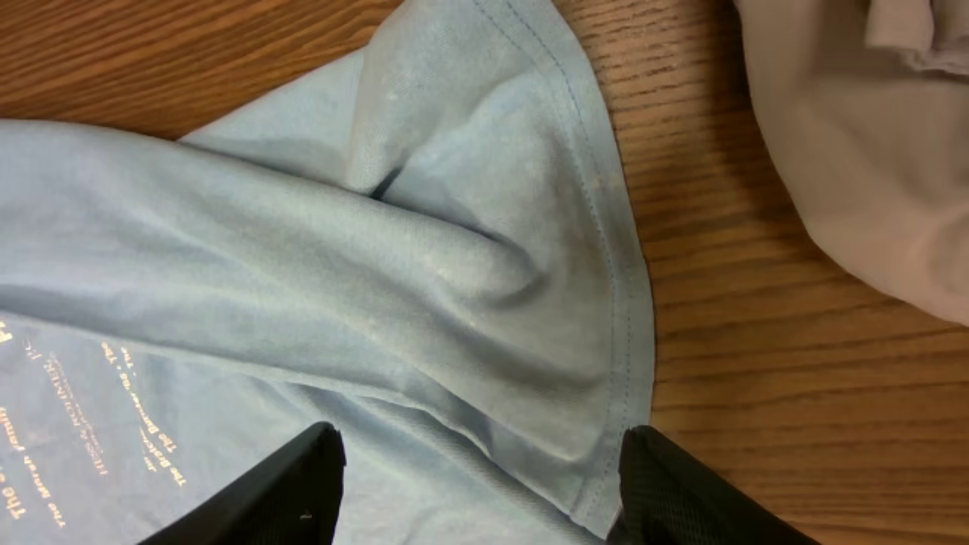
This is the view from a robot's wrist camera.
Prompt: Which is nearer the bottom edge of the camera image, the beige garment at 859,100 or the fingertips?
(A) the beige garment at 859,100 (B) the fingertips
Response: B

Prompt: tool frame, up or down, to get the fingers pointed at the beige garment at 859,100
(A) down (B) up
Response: B

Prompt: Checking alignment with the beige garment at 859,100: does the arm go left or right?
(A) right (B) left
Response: A

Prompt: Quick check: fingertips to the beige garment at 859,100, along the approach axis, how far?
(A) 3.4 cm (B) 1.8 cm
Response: A

